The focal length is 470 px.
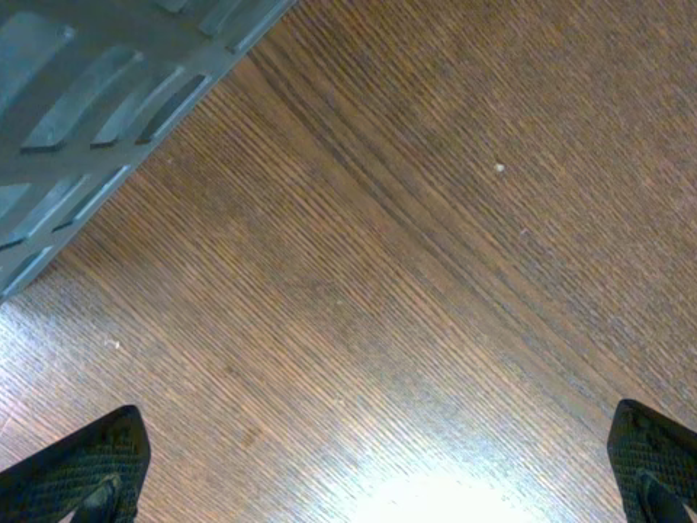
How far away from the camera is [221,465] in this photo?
21.6 cm

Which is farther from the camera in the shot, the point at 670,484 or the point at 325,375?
the point at 325,375

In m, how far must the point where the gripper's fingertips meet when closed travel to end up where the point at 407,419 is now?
0.12

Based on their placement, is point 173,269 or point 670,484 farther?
point 173,269

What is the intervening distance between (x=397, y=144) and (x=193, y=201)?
8.5 centimetres

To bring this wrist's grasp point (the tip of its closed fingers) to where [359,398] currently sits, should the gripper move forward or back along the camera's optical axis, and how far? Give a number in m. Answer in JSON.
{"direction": "forward", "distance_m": 0.109}

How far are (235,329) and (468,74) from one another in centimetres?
13.9

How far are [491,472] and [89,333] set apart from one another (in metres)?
0.19

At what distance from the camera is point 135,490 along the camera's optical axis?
0.308 ft

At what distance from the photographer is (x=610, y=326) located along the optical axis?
0.19 m

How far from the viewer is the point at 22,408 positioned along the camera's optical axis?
0.716 feet

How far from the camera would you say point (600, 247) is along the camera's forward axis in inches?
7.24

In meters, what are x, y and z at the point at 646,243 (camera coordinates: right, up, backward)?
(0.121, 0.007, -0.182)

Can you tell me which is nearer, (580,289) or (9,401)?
(580,289)

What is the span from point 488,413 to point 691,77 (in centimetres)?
15.6

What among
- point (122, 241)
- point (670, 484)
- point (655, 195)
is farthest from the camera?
point (122, 241)

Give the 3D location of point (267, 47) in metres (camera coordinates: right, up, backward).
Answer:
(-0.030, 0.081, -0.181)

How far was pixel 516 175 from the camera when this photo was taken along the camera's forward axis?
0.596 ft

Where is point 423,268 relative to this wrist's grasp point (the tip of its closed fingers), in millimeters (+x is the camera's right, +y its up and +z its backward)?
(25, 31, -97)

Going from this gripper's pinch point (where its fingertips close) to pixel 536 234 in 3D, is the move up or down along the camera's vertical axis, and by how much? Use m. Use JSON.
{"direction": "up", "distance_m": 0.045}

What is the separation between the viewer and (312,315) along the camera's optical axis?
19.9cm

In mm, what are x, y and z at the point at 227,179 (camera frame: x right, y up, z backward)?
(-48, 33, -192)

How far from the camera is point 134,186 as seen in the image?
0.20 metres

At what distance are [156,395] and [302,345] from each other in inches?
2.74

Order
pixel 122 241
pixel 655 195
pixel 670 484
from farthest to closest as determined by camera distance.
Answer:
1. pixel 122 241
2. pixel 655 195
3. pixel 670 484

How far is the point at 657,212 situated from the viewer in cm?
17.9

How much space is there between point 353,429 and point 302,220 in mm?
94
